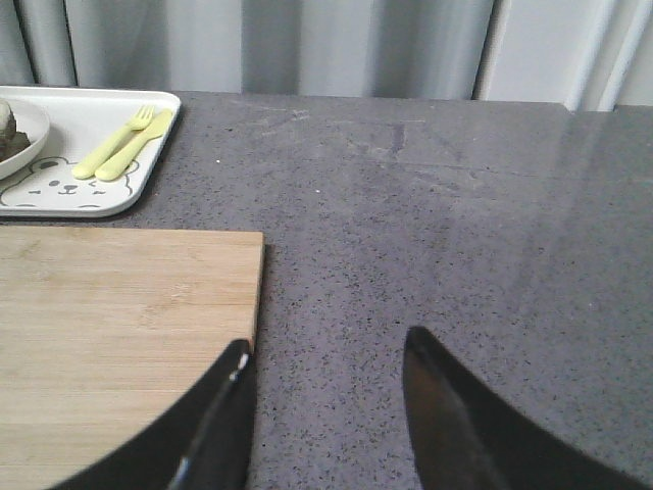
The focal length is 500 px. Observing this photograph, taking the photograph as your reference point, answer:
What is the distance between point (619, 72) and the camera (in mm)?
659

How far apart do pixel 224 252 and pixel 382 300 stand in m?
0.13

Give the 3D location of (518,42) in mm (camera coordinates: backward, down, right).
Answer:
(-656, -247, 253)

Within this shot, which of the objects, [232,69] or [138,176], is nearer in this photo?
[138,176]

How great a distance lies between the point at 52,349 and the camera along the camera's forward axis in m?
0.31

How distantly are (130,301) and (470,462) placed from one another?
307mm

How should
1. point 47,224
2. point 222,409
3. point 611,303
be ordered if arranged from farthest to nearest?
1. point 47,224
2. point 611,303
3. point 222,409

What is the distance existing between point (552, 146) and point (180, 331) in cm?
48.3

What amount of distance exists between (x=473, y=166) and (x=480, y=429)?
50.7 centimetres

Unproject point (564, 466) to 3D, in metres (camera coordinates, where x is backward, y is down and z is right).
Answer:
(-0.065, 0.030, 0.031)

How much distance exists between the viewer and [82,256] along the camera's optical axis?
1.231 feet

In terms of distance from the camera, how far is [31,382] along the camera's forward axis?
0.945 feet

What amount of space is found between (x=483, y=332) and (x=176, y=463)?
1.055 feet

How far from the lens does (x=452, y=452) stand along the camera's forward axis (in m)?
0.08

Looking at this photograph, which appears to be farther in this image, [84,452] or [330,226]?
[330,226]

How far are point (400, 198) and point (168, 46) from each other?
1.335 ft

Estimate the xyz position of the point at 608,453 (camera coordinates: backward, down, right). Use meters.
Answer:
(-0.287, 0.125, 0.162)

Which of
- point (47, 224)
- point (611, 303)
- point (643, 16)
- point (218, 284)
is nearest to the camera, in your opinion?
point (218, 284)

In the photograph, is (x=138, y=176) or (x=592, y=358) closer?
(x=592, y=358)

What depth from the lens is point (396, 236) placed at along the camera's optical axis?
443 mm

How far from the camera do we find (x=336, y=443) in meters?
0.28

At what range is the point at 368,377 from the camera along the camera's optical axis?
1.053 ft

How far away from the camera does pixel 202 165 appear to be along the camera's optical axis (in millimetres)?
526
